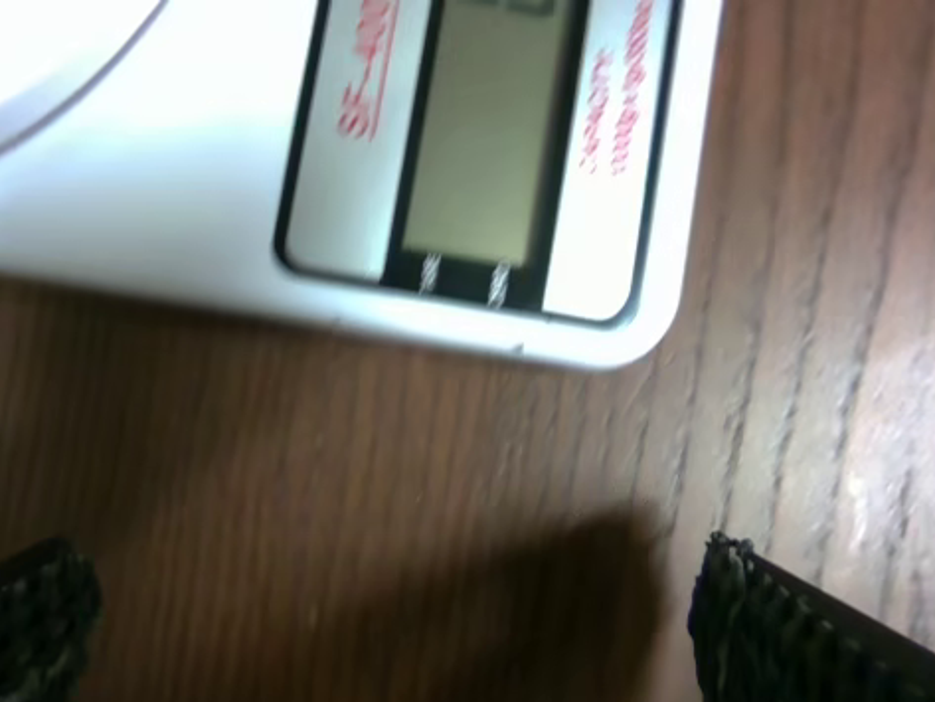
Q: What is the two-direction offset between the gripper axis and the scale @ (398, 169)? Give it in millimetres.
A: It's 1 mm to the right and 55 mm up in the gripper's frame.
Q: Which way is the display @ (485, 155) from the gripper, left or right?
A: Right, judging by the image.
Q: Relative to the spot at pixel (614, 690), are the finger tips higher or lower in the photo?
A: In the photo, the finger tips appear higher than the spot at pixel (614, 690).
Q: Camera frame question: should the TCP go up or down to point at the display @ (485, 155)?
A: Should be up.
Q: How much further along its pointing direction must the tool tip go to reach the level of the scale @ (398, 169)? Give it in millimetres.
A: 31 mm.
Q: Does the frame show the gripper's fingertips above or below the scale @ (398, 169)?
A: The gripper's fingertips appear below the scale @ (398, 169) in the frame.
